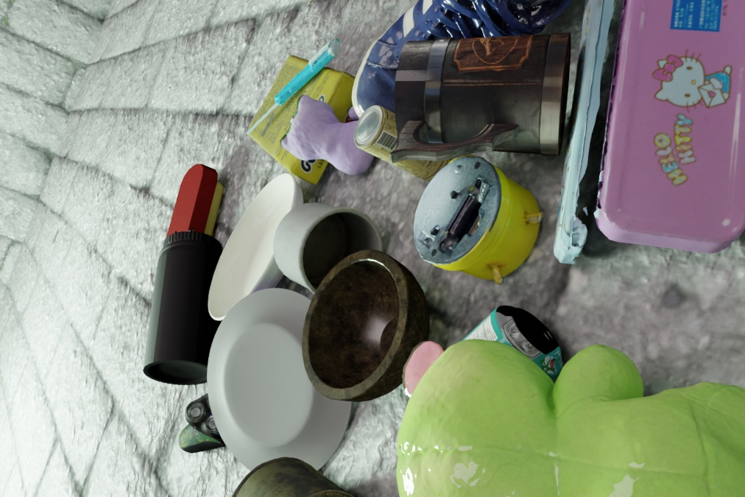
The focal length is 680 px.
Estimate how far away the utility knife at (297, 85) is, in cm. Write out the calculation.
Edge pixels: (247, 133), (339, 41)
Actual span parallel to the image plane ≈ 14.7 cm
Span in the image = sqrt((339 - 247)^2 + (133 - 41)^2) = 130 px
Depth = focal length * actual span / span in the image = 680 * 14.7 / 130 = 76.9 cm
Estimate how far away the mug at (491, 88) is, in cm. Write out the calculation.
Edge pixels: (395, 102), (569, 94)
Actual span parallel to the image plane ≈ 11.8 cm
Span in the image = sqrt((569 - 395)^2 + (102 - 94)^2) = 174 px
Depth = focal length * actual span / span in the image = 680 * 11.8 / 174 = 46.1 cm
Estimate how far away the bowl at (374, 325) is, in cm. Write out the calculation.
Edge pixels: (363, 250), (363, 401)
Actual span parallel to the image plane ≈ 12.2 cm
Span in the image = 401 - 250 = 151 px
Depth = focal length * actual span / span in the image = 680 * 12.2 / 151 = 54.9 cm
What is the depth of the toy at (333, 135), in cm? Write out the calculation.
Edge pixels: (290, 123), (373, 157)
Actual span parallel to the image plane ≈ 9.1 cm
Span in the image = sqrt((373 - 290)^2 + (157 - 123)^2) = 90 px
Depth = focal length * actual span / span in the image = 680 * 9.1 / 90 = 68.8 cm
